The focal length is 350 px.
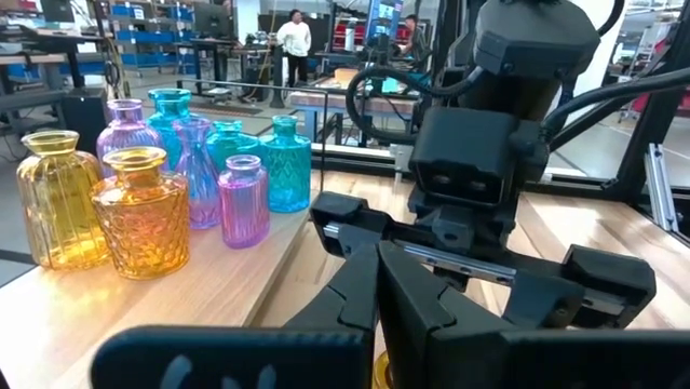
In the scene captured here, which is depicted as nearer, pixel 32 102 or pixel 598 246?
pixel 598 246

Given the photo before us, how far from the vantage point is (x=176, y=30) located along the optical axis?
477.2 cm

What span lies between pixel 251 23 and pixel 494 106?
5.202m

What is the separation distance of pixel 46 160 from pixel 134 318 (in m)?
0.142

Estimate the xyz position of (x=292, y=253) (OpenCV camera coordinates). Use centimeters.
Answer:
(-6.4, 7.2, 42.6)

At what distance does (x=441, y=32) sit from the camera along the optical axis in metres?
0.520

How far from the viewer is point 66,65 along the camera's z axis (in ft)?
11.898

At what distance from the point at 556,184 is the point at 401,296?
2.300 ft

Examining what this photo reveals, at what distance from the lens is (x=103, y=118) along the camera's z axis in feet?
10.125

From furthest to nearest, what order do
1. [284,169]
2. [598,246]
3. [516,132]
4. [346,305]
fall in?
[598,246]
[284,169]
[516,132]
[346,305]

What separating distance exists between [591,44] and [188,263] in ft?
1.102

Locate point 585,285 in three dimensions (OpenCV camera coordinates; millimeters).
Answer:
(114, 43, 163)

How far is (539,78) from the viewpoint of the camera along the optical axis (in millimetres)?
188

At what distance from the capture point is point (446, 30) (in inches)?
19.78

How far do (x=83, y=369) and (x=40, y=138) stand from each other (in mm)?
186

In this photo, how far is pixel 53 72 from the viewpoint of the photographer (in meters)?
3.412

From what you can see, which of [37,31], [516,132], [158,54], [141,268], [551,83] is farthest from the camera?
[158,54]

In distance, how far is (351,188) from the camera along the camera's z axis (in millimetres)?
631

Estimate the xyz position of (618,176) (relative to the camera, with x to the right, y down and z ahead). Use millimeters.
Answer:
(500, -33, 630)

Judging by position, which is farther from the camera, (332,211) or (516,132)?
(332,211)

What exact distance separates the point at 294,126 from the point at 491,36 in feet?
0.881

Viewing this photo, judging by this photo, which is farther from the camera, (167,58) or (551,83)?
(167,58)

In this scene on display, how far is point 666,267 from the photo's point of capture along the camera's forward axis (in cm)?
44.1
